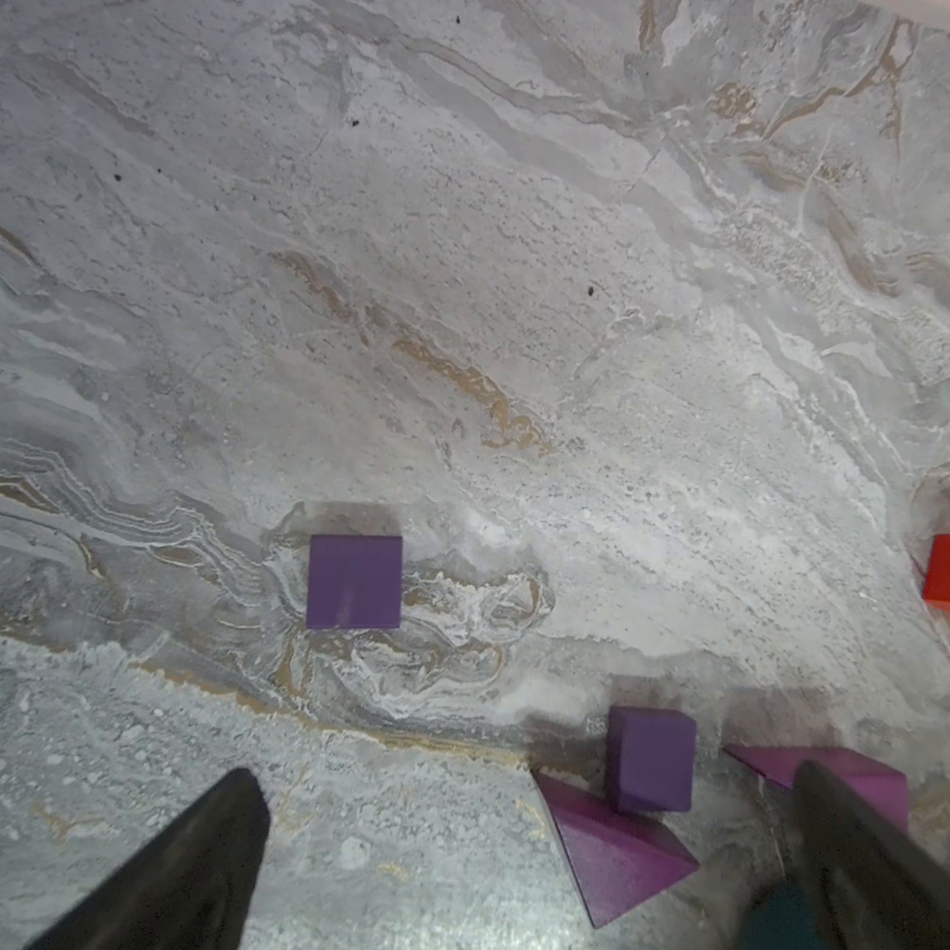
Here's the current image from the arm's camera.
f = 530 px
If the end effector wanted to touch the purple wedge, how should it shift along each of its own axes? right by 1.0 inches, down by 3.4 inches, forward by 1.5 inches
Along the approach direction, how far must the gripper still advance to reach the purple cube? 3.2 inches
Is the purple cube left or right of the robot hand? left
